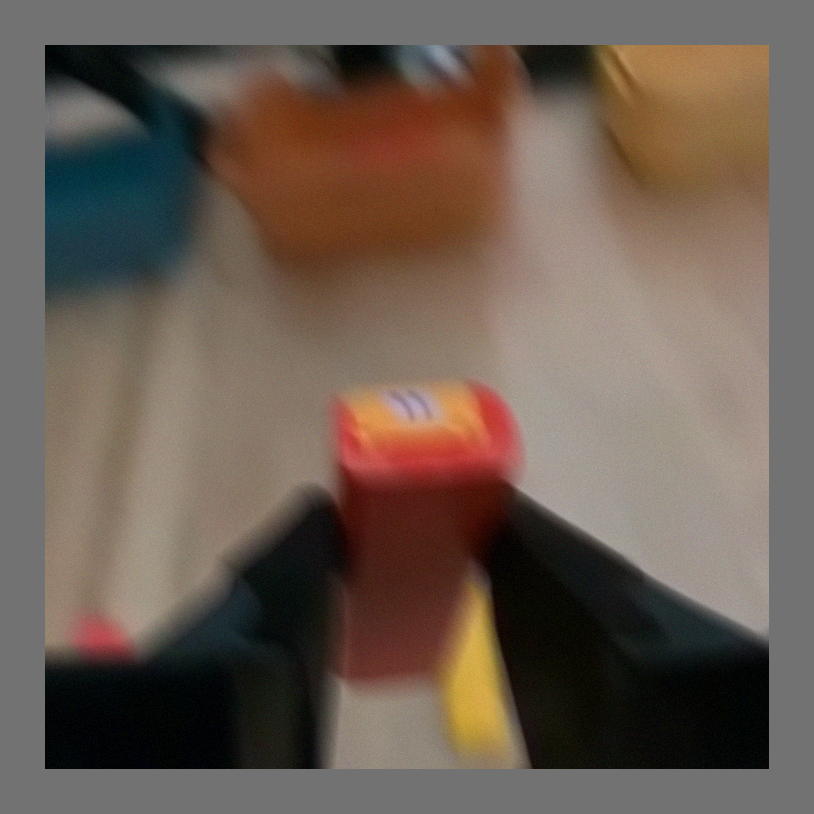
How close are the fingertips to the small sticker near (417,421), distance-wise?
3 centimeters

